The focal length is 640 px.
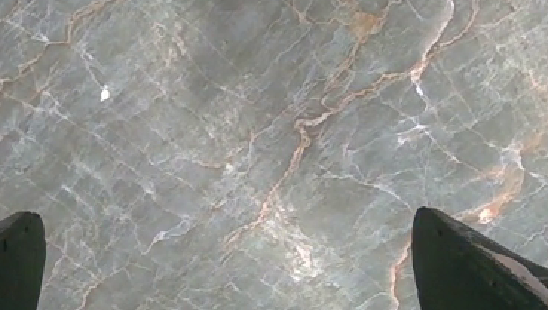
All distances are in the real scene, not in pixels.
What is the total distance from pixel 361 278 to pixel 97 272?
115 millimetres

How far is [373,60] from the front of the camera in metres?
0.25

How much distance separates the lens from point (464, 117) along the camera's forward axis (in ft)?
0.83

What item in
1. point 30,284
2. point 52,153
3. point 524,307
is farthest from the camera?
point 52,153

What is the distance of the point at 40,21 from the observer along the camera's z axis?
248mm

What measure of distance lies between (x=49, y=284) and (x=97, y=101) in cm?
8.9

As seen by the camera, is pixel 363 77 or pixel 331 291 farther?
pixel 331 291

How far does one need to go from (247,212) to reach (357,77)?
0.07 m

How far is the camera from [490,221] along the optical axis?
0.27 meters

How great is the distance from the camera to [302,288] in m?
0.28

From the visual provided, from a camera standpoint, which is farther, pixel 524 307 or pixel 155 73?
pixel 155 73

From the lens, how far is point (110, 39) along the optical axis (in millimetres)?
249

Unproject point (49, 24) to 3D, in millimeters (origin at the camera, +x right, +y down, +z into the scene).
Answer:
(-89, -52, 248)

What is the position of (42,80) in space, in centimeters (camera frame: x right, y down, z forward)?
(-9.4, -3.0, 25.5)

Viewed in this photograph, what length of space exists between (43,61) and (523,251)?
0.689 feet

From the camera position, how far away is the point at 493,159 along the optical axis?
25.9cm

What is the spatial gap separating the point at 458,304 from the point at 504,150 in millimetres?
152

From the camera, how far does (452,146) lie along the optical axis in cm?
25.8

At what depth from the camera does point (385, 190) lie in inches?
10.40

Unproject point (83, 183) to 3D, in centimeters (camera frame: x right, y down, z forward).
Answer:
(-8.1, 1.2, 26.8)

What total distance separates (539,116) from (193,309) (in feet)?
0.54

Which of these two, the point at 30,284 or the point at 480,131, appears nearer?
the point at 30,284

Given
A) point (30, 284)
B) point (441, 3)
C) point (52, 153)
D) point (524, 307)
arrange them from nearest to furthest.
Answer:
1. point (524, 307)
2. point (30, 284)
3. point (441, 3)
4. point (52, 153)
